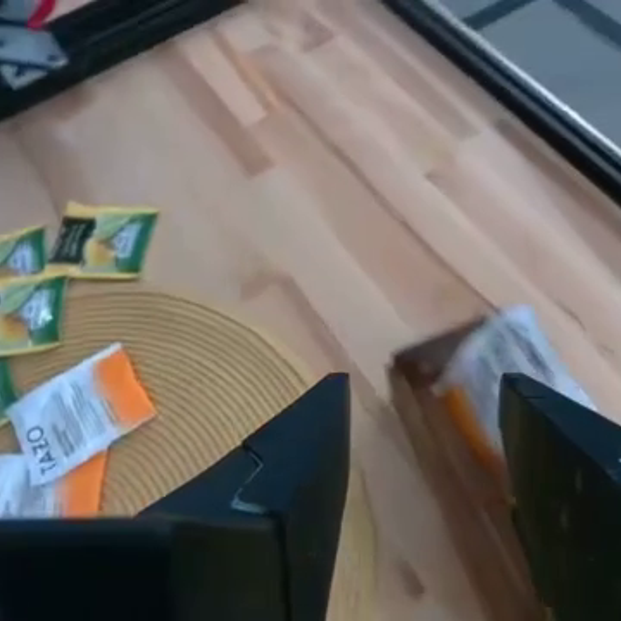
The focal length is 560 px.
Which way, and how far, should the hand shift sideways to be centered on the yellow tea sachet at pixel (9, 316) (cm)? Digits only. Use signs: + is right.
-27
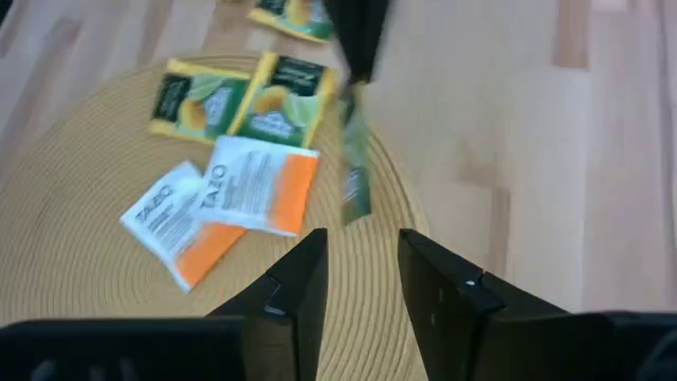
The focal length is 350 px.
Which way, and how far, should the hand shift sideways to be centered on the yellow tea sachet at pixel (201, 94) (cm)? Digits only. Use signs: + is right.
-12
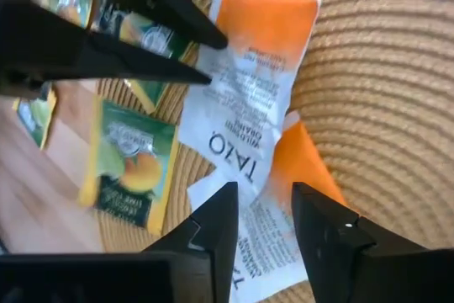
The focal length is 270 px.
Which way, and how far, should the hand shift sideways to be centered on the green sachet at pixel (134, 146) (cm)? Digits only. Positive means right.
-8
